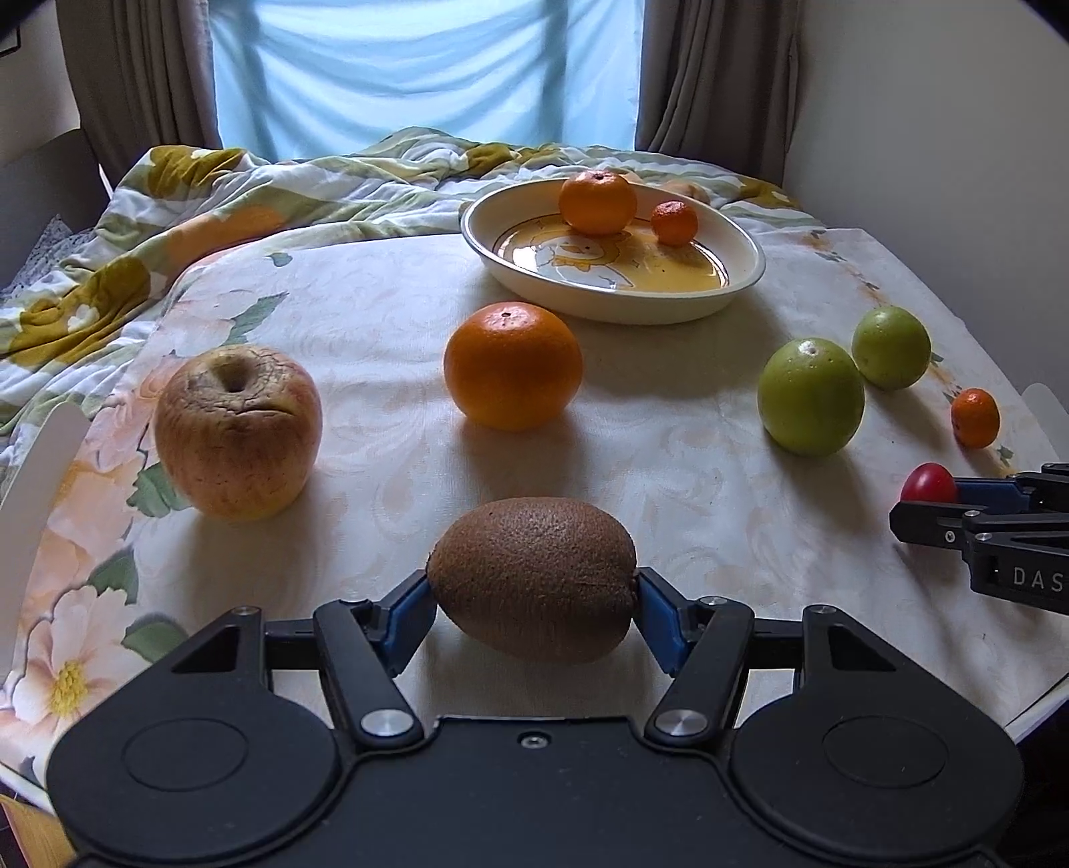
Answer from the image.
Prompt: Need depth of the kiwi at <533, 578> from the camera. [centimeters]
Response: I'd say 11.9 cm.

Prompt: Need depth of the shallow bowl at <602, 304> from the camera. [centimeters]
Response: I'd say 23.8 cm.

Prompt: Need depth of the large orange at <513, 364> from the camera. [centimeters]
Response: I'd say 18.7 cm.

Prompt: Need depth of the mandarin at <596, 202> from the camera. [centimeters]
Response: I'd say 30.7 cm.

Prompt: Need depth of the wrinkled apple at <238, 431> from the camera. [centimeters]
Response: I'd say 14.2 cm.

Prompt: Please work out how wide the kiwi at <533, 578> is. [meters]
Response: 0.056 m wide.

